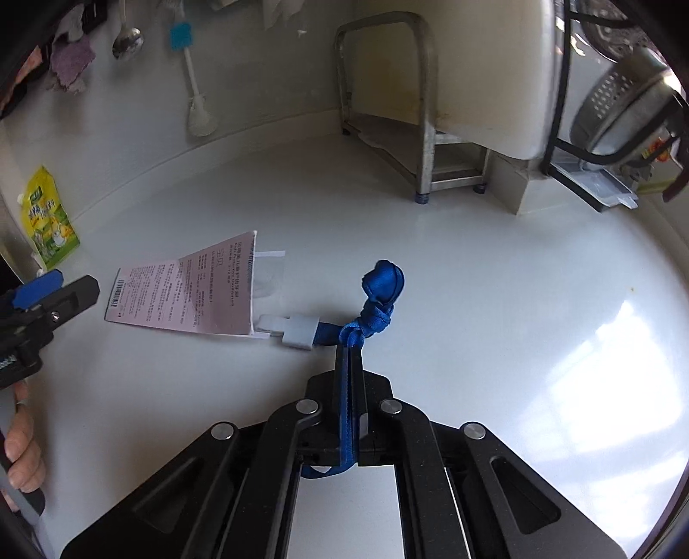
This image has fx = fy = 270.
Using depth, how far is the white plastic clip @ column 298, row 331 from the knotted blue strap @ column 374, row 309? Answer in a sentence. They're about 4.6cm apart.
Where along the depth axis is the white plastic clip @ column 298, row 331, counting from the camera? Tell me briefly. Roughly 14.5cm from the viewpoint.
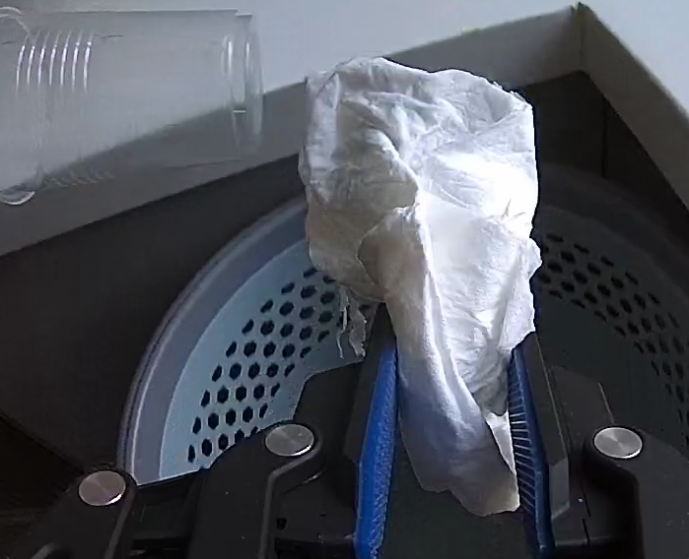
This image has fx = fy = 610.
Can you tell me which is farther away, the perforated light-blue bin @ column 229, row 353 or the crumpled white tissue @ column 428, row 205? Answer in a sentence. That's the perforated light-blue bin.
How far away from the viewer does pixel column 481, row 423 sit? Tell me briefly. Estimated at 10.1cm.
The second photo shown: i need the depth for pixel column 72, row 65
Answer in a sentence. That's 16.2cm.
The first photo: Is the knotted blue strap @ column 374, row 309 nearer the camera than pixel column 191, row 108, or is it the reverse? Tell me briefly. the knotted blue strap @ column 374, row 309
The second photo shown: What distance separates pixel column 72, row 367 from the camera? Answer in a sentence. Its depth is about 38.1cm.
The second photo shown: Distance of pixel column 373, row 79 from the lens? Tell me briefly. Roughly 13.3cm from the viewpoint.
